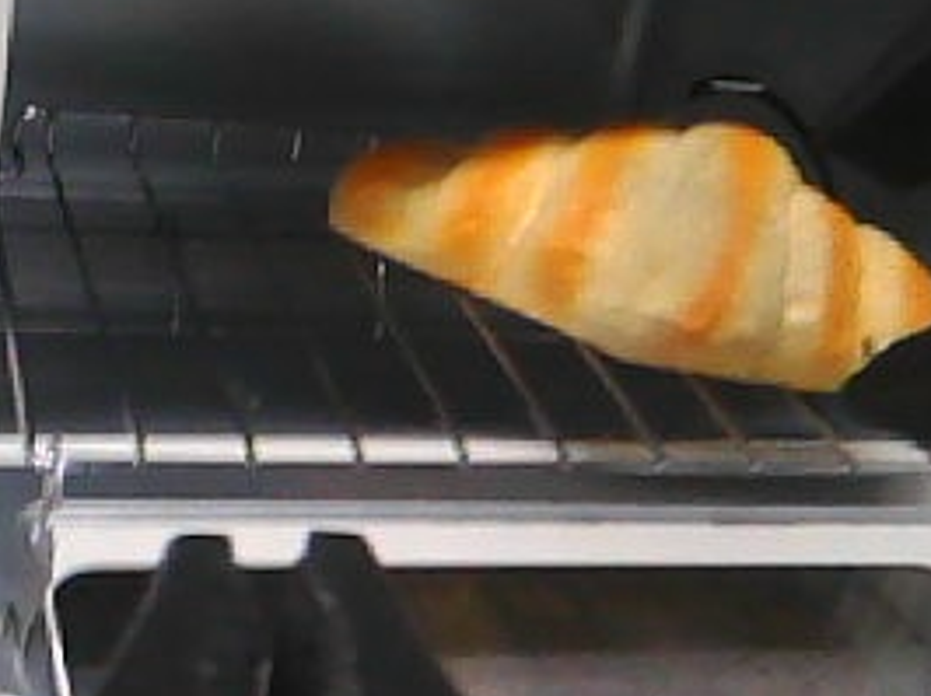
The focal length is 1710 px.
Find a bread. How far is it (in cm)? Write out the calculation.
Location: (673, 246)
Edge pixels: (624, 360), (664, 132)
Span in the image = √((664 - 624)² + (360 - 132)²) = 231 px
Actual span ≈ 5.6 cm
Distance = focal length · actual span / span in the image = 1710 · 5.6 / 231 = 41.5 cm
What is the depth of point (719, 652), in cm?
44.3
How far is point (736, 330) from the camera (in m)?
0.393
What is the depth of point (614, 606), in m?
0.457
